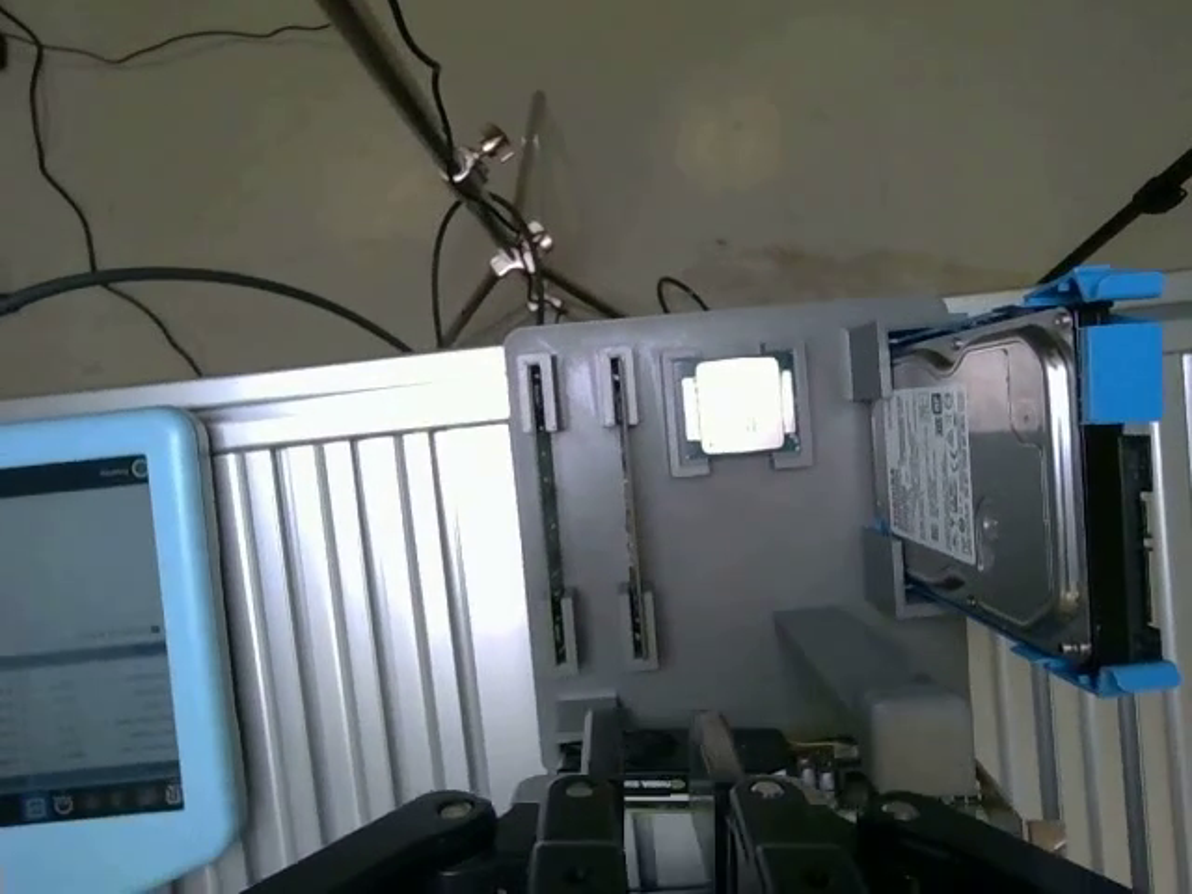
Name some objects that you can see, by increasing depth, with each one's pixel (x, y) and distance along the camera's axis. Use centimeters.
blue plastic bracket: [1099, 282]; 18.4 cm
blue plastic bracket: [1120, 358]; 18.9 cm
blue plastic bracket: [1110, 682]; 19.0 cm
silver hard drive: [976, 444]; 23.9 cm
black metal tripod: [358, 27]; 32.3 cm
light blue tablet: [120, 744]; 33.4 cm
gray plastic tray: [731, 544]; 34.7 cm

